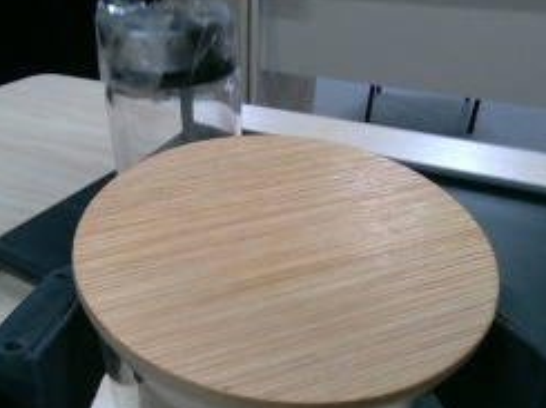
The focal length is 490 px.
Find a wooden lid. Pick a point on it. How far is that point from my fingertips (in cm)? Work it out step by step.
Where the fingertips would meet: pixel (256, 287), depth ≈ 11.2 cm
Wooden lid: pixel (286, 268), depth ≈ 6.4 cm
Ahead = object depth − fingertip depth = 6.4 − 11.2 = -4.8 cm
Right of the fingertips ≈ 0.0 cm
Down from the fingertips ≈ -0.5 cm
Distance = √(ahead² + right² + down²) = √((-4.8)² + 0.0² + (-0.5)²) = 4.8 cm
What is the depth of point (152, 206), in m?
0.074
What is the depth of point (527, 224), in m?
0.256
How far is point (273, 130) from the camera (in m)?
0.406
